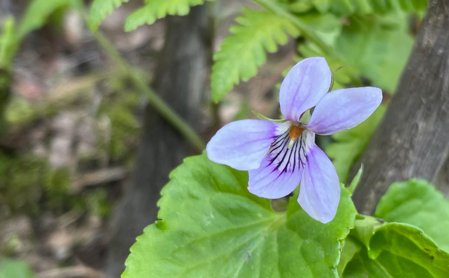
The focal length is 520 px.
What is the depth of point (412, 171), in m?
0.09
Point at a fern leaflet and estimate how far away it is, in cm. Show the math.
Position in the image: (247, 48)
Endpoints: (211, 87), (279, 15)
Size in pixels = √((279 − 211)² + (87 − 15)²) = 99 px
Physical size ≈ 1.8 cm
Depth = focal length × physical size ÷ size in pixels = 520 × 1.8 ÷ 99 = 9.5 cm
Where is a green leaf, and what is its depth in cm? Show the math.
Position in the image: (233, 230)
Endpoints: (147, 227), (343, 238)
Size in pixels = √((343 − 147)² + (238 − 227)²) = 196 px
Physical size ≈ 2.9 cm
Depth = focal length × physical size ÷ size in pixels = 520 × 2.9 ÷ 196 = 7.7 cm
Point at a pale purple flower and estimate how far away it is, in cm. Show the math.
Position in the image: (296, 139)
Endpoints: (249, 189), (365, 86)
Size in pixels = √((365 − 249)² + (189 − 86)²) = 155 px
Physical size ≈ 2.0 cm
Depth = focal length × physical size ÷ size in pixels = 520 × 2.0 ÷ 155 = 6.7 cm
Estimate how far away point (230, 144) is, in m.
0.07
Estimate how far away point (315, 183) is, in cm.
6.8
